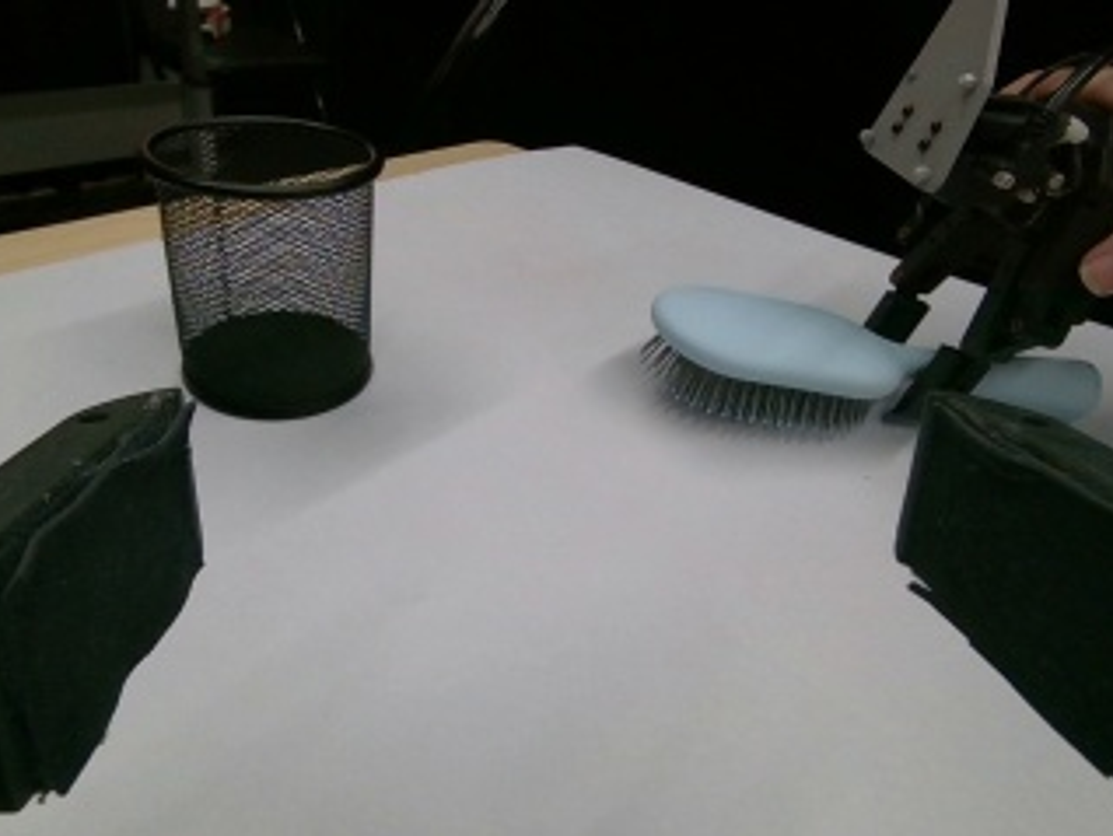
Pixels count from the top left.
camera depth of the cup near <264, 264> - 27.5 cm
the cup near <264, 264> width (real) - 7.4 cm
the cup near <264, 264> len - 12.7 cm
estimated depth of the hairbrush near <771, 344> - 33.2 cm
